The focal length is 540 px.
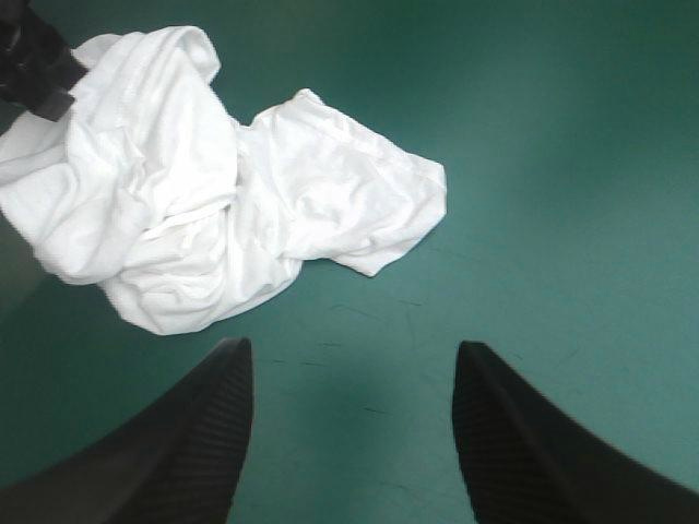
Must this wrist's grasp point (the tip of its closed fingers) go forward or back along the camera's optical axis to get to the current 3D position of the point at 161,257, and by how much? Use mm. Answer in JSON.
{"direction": "forward", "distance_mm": 225}

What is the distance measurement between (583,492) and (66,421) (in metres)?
0.384

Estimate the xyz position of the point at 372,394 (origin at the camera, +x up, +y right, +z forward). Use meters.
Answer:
(-0.110, 0.017, 0.375)

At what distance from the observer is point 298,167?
16.08 inches

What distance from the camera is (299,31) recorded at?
1.486ft

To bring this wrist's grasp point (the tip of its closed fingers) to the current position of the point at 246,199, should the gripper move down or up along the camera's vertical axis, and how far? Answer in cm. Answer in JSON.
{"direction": "up", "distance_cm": 6.0}

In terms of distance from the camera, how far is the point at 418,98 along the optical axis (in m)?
0.435

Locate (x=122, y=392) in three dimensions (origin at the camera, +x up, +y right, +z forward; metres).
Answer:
(-0.107, -0.154, 0.373)

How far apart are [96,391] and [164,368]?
4.7cm

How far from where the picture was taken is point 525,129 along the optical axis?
1.404 ft

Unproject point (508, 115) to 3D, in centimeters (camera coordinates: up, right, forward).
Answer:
(9.7, 12.8, 43.1)

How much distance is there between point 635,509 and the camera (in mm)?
62

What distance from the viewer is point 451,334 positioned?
15.17 inches

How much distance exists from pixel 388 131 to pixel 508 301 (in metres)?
0.159

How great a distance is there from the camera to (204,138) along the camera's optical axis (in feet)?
1.262

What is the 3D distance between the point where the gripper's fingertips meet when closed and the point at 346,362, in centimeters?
26.4

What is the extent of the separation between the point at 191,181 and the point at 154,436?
0.314 meters

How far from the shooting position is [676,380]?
1.243 feet

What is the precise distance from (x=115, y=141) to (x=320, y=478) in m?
0.265

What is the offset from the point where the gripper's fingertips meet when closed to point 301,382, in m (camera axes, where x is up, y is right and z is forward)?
(-0.070, -0.033, 0.254)

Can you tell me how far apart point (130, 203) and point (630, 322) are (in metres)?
0.351

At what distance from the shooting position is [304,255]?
38.9 centimetres
